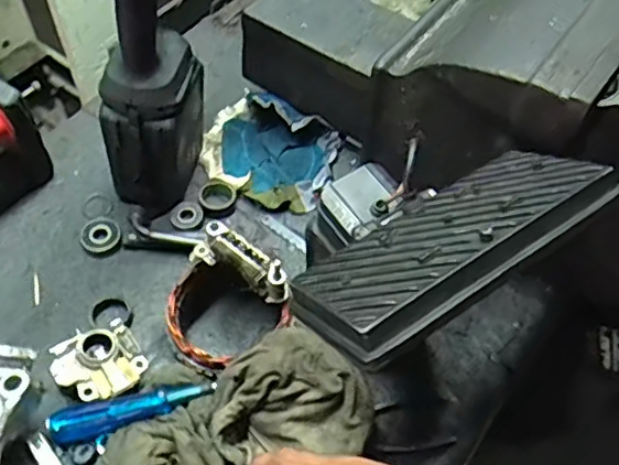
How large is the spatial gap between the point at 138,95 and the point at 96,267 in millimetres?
190

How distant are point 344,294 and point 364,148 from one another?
1.152ft

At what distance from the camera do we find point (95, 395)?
0.57 metres

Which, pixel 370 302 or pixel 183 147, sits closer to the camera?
pixel 370 302

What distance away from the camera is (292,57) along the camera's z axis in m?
0.69

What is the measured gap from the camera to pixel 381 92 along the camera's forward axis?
2.033ft

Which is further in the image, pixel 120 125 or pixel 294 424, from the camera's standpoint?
pixel 120 125

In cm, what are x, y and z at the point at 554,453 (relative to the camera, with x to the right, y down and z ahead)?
(59.7, 53.8, 159.6)

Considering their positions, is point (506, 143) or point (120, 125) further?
point (120, 125)

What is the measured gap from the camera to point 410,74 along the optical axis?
573 millimetres

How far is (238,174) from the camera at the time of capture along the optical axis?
0.75 metres

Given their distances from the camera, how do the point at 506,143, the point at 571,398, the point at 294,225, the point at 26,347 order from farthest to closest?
1. the point at 571,398
2. the point at 294,225
3. the point at 26,347
4. the point at 506,143

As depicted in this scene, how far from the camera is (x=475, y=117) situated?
21.56 inches

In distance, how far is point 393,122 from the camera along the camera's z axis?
0.64 meters

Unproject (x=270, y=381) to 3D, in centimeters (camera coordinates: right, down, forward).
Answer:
(-3.2, 12.2, 53.3)

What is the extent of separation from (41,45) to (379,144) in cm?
81.8

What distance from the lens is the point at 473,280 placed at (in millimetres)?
392

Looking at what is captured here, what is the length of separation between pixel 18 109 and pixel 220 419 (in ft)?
1.17

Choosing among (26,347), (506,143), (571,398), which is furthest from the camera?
(571,398)

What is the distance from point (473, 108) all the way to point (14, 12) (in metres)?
0.94

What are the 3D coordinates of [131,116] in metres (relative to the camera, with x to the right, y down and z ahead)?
(-0.168, -0.110, 0.618)

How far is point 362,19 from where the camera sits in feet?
2.27

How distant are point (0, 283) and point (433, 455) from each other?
1.492ft
